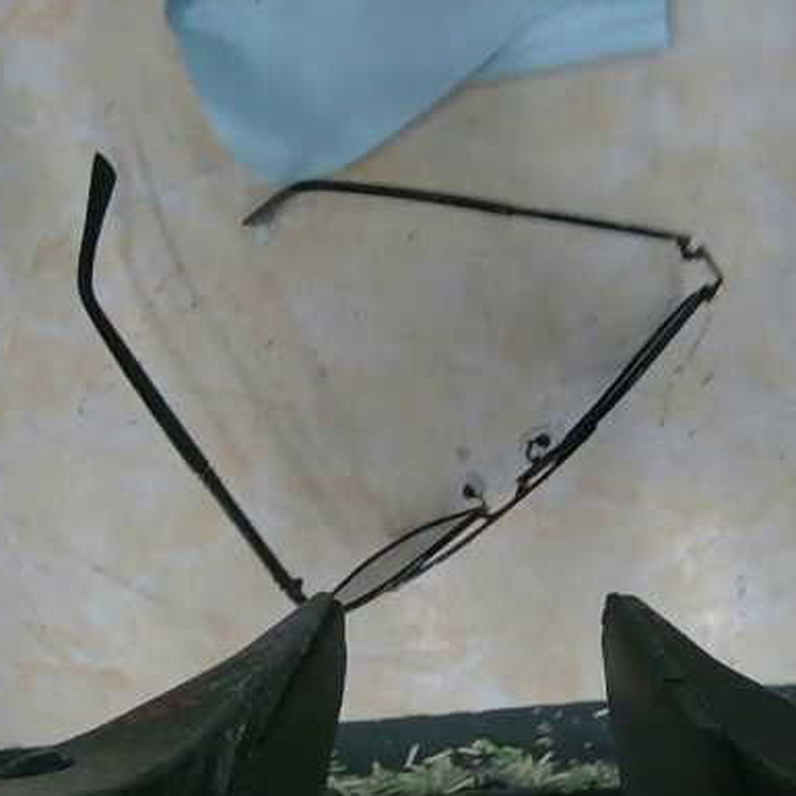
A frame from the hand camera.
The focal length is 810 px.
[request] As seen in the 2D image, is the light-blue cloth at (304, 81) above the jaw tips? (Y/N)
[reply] Y
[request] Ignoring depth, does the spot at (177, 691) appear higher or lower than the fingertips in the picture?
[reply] Lower
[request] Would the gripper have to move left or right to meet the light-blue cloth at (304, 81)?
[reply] Left
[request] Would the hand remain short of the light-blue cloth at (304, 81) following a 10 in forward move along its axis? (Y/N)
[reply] N
